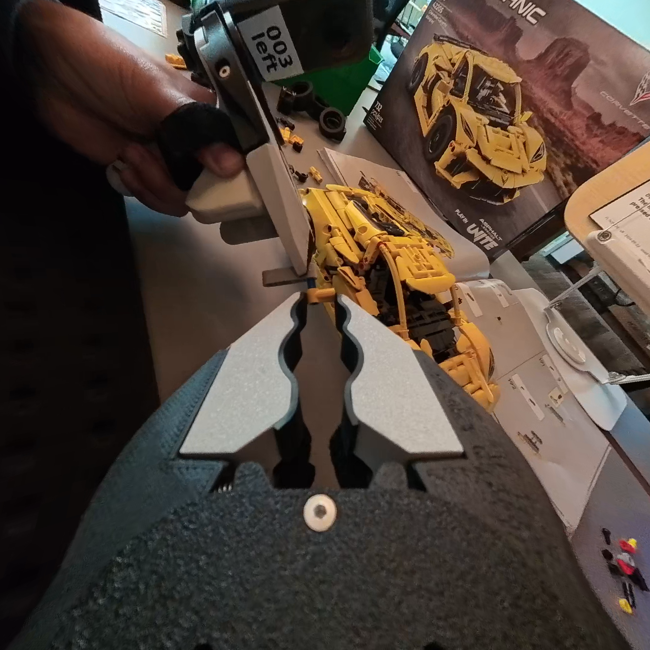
Operator: What is the distance between the camera and the spot at <200, 412>? A rough figure will do. Tell me briefly.
Robot: The spot at <200, 412> lies at roughly 7 cm from the camera.
Operator: What is the distance between the camera and the spot at <439, 323>? A rough figure will do. Tell me briefly.
Robot: The spot at <439, 323> lies at roughly 24 cm from the camera.
Operator: What is the distance between the camera and the spot at <493, 31>? A rough figure will do. Tell me briefly.
Robot: The spot at <493, 31> lies at roughly 39 cm from the camera.
Operator: What is the distance between the camera and the spot at <92, 397>? A rough figure will do. Tell me briefly.
Robot: The spot at <92, 397> lies at roughly 12 cm from the camera.
